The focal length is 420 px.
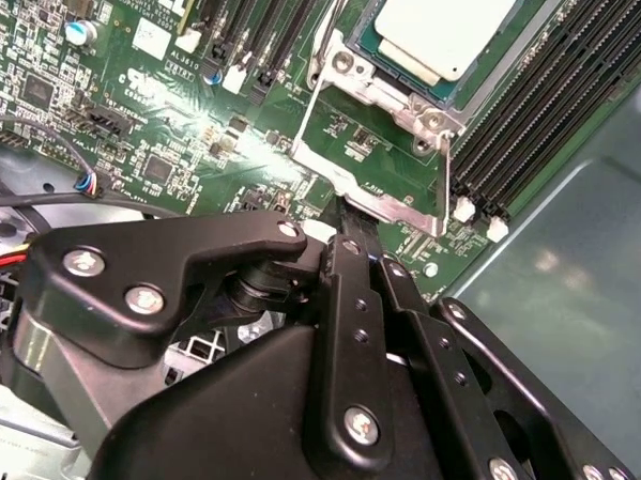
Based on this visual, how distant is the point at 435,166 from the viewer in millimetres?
200

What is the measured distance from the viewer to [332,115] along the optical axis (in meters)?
0.188

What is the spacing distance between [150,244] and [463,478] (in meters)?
0.069

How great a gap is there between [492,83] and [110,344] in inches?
6.92

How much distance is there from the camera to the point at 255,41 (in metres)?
0.170

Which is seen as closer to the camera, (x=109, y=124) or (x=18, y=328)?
(x=18, y=328)

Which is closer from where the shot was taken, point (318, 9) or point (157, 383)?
point (157, 383)

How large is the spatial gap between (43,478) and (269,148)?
0.183 m

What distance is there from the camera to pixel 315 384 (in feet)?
0.234

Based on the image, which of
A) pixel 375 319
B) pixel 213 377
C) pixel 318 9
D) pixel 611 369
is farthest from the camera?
pixel 611 369

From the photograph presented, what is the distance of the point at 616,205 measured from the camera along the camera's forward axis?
6.51 inches

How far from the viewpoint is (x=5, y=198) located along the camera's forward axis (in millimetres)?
187

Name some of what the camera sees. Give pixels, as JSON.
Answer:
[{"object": "cpu cover", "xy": [378, 197]}]

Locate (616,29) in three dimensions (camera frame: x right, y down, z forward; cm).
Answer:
(11.8, -8.4, 16.8)

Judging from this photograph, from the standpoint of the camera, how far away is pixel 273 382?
0.235 feet

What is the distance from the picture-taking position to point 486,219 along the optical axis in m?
0.193

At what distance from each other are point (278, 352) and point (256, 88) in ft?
0.386

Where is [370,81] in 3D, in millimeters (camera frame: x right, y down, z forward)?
(21, -66, 176)
